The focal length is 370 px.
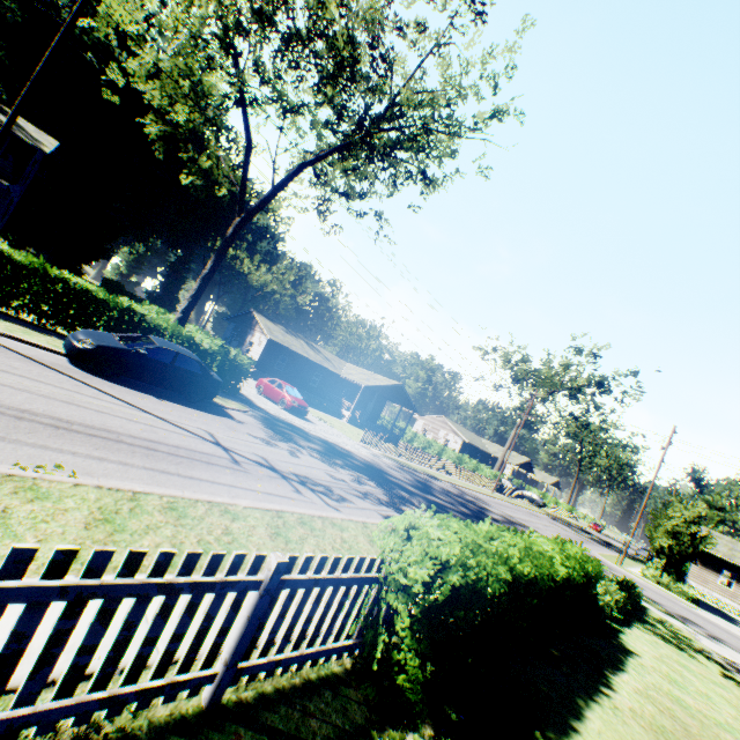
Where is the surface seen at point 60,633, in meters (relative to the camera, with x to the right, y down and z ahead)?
(-1.87, 1.59, 2.23)

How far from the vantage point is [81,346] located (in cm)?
1112

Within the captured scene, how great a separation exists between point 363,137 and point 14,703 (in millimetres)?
20874

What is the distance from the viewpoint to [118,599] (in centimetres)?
241

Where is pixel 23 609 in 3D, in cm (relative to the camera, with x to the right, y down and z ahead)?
(-195, 135, 208)

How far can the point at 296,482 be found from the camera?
33.7 feet

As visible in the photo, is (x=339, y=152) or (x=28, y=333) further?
(x=339, y=152)

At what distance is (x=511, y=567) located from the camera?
5.15 meters

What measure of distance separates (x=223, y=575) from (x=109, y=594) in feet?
2.58

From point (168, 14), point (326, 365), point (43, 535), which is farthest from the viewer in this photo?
point (326, 365)

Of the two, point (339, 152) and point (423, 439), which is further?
point (423, 439)

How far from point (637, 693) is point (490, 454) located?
214 ft

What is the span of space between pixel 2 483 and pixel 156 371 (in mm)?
8837

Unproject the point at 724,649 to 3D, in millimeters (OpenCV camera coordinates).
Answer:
(15071, 11875, 15734)

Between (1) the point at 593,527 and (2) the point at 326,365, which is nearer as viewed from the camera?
(2) the point at 326,365

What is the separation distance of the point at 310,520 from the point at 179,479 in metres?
2.69

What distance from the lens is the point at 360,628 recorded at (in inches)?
170

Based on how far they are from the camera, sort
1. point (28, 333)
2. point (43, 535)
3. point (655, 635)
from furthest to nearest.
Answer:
point (655, 635), point (28, 333), point (43, 535)

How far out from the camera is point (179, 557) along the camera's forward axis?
4555 mm

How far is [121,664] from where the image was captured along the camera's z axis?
9.67 ft

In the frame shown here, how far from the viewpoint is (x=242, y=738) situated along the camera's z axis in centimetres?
293

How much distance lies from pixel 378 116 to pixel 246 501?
17832 millimetres

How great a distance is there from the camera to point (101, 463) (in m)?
6.18
